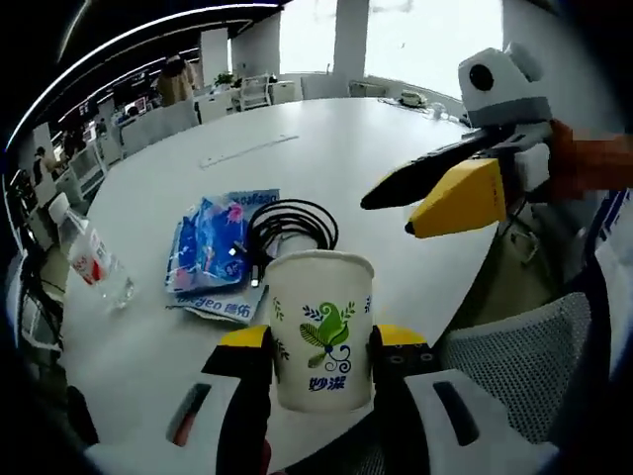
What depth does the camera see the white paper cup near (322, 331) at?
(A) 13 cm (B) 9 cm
B

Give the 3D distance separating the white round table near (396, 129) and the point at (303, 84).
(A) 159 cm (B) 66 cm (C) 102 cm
C

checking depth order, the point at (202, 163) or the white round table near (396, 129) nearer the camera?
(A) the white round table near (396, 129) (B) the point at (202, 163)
B

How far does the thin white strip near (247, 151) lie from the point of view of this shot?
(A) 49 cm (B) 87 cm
A

